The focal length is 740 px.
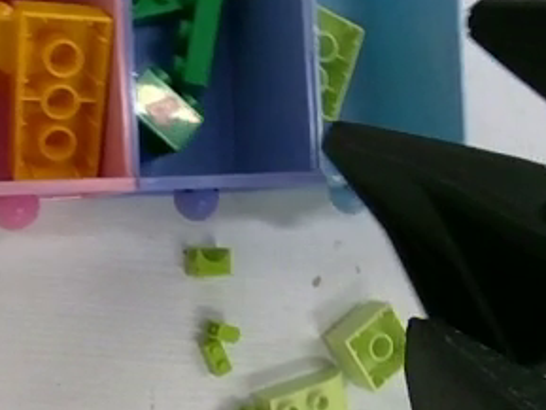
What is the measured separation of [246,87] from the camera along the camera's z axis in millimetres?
340

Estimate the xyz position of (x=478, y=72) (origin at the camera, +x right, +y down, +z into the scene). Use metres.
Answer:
(0.112, -0.072, 0.422)

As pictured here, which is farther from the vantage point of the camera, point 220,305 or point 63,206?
point 220,305

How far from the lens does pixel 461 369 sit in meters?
0.120

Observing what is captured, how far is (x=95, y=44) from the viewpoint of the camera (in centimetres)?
26.5

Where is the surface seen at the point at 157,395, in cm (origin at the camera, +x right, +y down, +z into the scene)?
(-5.3, 8.7, 33.1)

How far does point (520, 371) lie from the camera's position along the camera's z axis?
0.112 meters

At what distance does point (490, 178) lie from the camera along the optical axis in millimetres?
160

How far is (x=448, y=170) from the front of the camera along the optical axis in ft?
0.552

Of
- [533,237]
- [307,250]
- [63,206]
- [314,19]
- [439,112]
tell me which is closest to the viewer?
[533,237]

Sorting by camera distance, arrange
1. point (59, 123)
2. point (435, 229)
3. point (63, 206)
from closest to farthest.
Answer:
point (435, 229)
point (59, 123)
point (63, 206)

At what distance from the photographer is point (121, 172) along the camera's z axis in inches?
10.18

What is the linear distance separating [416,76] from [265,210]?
0.093 m

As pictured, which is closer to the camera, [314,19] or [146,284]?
[314,19]

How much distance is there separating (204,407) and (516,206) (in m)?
0.227

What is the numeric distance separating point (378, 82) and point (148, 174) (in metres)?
0.126

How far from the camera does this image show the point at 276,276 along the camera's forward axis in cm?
36.1

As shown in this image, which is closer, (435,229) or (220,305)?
(435,229)

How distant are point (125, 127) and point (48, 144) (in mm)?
35

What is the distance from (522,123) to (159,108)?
0.751 ft

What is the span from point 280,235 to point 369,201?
168 mm

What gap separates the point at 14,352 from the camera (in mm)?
303

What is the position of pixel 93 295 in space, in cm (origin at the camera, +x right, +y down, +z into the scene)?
(-7.9, 4.0, 32.0)
